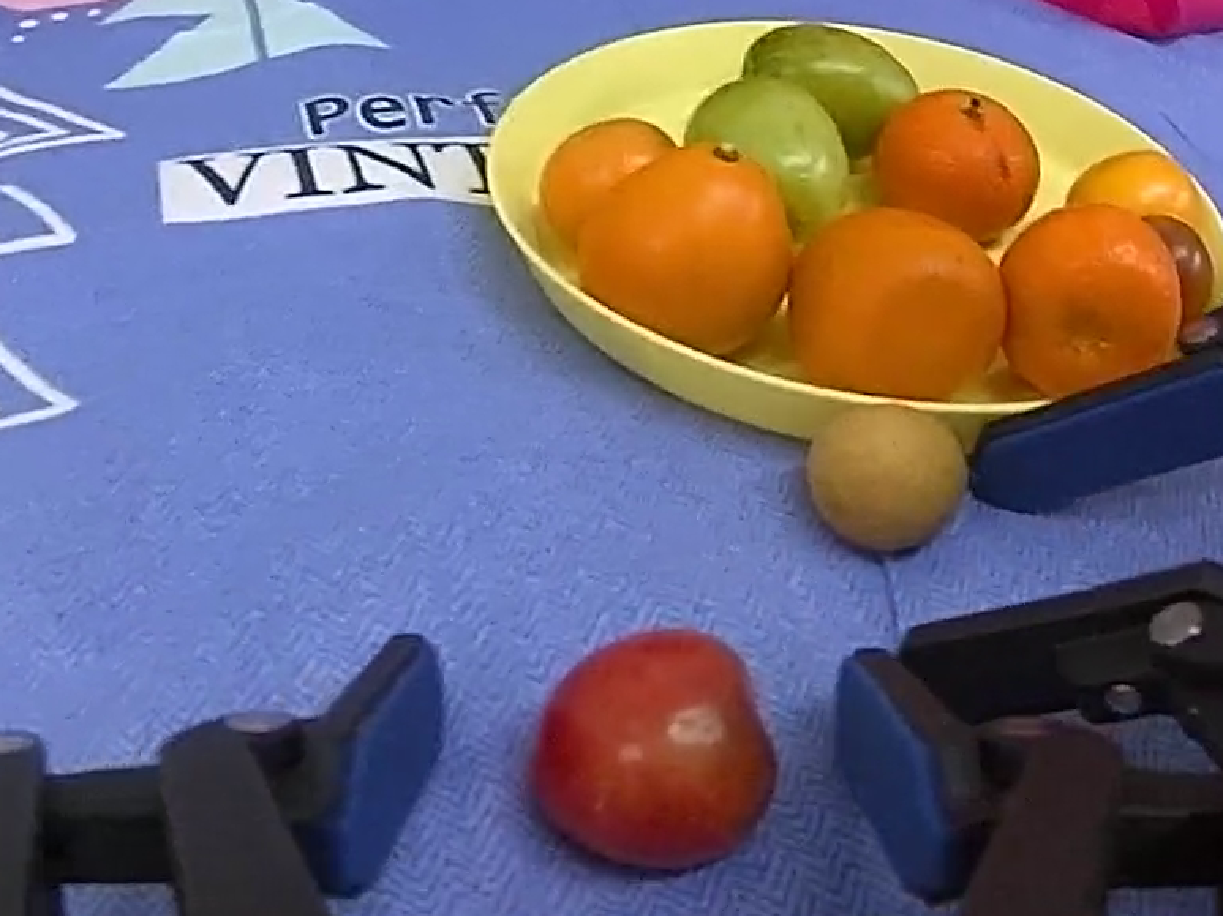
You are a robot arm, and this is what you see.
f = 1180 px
Suppose this photo were printed on window glass so it reads correctly from indoors. Seen from indoors, is the red tomato at 653,744 to the left or right of the green fruit at 854,75?
[A] right
[B] left
Answer: B
If a person has spotted the red tomato at 653,744, is looking rightward in the picture the right advice for finding the green fruit at 854,75?
[A] no
[B] yes
Answer: B
Which of the green fruit at 854,75 or the red tomato at 653,744 would a ball rolled straight from the camera at constant speed take longer to hit, if aimed at each in turn?
[A] the red tomato
[B] the green fruit
Answer: B
For a grab at the centre of this view, which way would the grab be too far relative to the blue cloth at 73,360, left or right?
[A] left
[B] right
Answer: B
After rotating the image 180 degrees, would the red tomato at 653,744 be shown lower than the green fruit at 854,75?
[A] no
[B] yes
Answer: A
